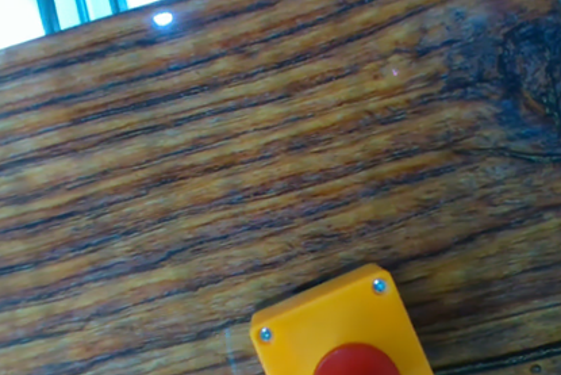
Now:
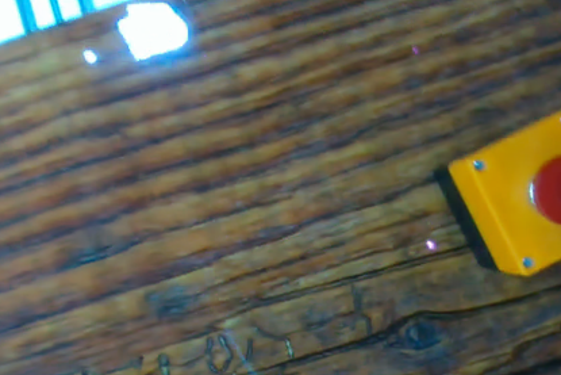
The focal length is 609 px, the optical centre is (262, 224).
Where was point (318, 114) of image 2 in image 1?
[119, 230]
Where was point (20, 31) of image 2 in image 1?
out of view
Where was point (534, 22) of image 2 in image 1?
[390, 130]
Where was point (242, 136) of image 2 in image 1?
[27, 252]
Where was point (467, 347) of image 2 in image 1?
out of view
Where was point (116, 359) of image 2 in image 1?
out of view
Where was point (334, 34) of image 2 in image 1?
[143, 135]
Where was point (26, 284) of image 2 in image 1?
out of view
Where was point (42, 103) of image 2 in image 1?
out of view
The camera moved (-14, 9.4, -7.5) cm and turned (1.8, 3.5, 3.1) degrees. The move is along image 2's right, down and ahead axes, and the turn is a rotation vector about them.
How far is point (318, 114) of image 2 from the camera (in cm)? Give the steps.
In image 1: (119, 230)
Lens distortion: small
With the camera's turn undone = (119, 230) rotated by (-1.8, -3.5, -3.1) degrees = (80, 258)
Disparity in x = 80 - 318 = -238 px
Pixels from centre = 80 - 262 = -182 px
Depth = (focal length · move right - pixels from centre · move ahead) / disparity = (609 · (-14) - (-182) · (-7.5)) / (-238) = (-8526 - 1365) / (-238) = -9891 / (-238) = 41.6 cm
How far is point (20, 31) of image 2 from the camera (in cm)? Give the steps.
In image 1: out of view, so can't triangulate
Depth by eye ≈ 40.5 cm
